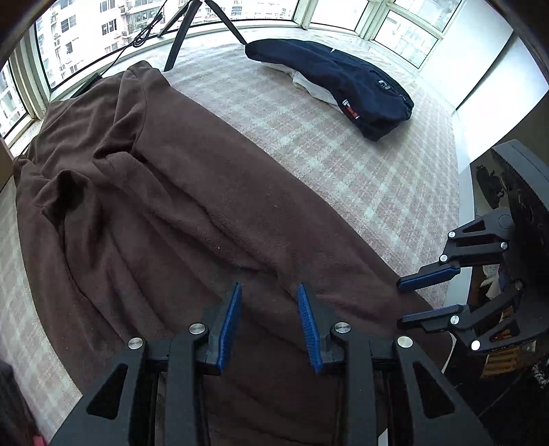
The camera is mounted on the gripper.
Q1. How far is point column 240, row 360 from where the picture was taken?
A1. ~0.123 m.

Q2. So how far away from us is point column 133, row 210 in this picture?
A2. ~0.144 m.

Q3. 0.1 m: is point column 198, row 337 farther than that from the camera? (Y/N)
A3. N.

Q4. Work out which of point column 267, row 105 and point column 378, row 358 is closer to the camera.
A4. Point column 378, row 358.

